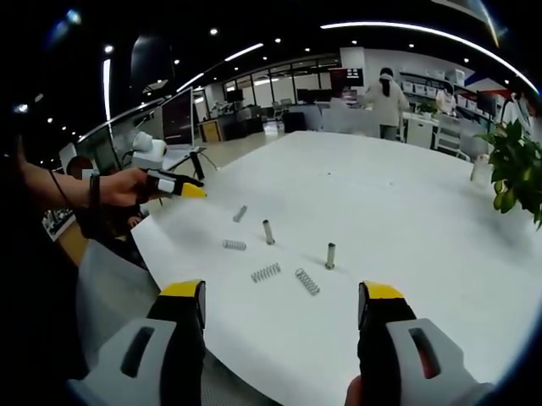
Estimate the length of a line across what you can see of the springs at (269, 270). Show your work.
Actual size: about 5.4 cm
Endpoints: (252, 279), (279, 266)
Size in pixels = sqrt((279 - 252)^2 + (279 - 266)^2) = 30 px
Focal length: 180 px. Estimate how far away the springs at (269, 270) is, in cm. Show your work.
Distance from the camera = focal length * actual size / size in pixels = 180 * 5.4 / 30 = 32.4 cm
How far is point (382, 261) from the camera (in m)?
0.28
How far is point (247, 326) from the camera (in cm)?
22.7
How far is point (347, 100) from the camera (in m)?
2.69
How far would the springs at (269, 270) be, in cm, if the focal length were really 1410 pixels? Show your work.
Distance from the camera = focal length * actual size / size in pixels = 1410 * 5.4 / 30 = 253.8 cm
